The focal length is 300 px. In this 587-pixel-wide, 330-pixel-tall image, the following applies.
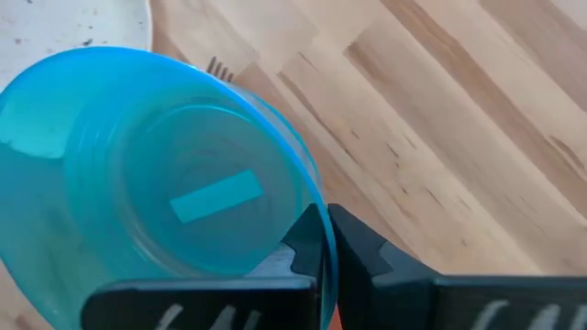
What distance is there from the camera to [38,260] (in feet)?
0.432

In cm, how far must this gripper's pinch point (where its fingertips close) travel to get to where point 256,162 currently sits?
5.0

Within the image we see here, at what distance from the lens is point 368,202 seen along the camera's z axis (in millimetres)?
229

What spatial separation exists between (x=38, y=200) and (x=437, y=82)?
9.62 inches

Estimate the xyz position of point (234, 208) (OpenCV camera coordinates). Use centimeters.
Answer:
(-3.2, 2.2, 15.0)

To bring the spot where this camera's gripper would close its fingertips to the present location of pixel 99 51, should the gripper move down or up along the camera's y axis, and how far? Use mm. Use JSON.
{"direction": "up", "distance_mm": 60}

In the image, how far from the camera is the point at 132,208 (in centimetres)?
15.2

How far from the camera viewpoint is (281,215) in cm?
14.5

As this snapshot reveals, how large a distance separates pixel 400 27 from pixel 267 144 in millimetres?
150

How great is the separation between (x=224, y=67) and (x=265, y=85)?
3.8 cm

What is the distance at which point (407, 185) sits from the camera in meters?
0.223

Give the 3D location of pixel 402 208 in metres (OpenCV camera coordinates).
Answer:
(0.078, 0.032, 0.225)

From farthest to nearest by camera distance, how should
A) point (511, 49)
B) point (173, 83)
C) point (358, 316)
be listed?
point (511, 49)
point (173, 83)
point (358, 316)

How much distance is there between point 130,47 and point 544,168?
33.4cm

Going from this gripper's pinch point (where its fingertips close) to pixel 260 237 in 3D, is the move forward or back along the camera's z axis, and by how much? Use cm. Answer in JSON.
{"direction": "forward", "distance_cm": 3.9}

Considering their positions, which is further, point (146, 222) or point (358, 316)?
point (146, 222)

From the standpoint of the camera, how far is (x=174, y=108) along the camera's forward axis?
137 mm

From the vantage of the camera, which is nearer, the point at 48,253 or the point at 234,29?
the point at 48,253

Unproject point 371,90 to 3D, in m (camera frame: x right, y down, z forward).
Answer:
(0.054, -0.057, 0.223)

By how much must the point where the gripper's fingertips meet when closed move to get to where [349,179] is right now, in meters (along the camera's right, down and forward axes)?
(0.029, -0.008, 0.121)

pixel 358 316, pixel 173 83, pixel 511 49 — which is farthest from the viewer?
pixel 511 49

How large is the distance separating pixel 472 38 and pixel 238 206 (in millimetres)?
198

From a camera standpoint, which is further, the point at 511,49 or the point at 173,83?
the point at 511,49

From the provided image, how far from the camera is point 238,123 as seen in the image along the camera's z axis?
13.8cm

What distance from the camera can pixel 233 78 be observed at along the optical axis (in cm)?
24.1

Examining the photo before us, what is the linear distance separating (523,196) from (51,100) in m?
0.279

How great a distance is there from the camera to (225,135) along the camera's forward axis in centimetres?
14.2
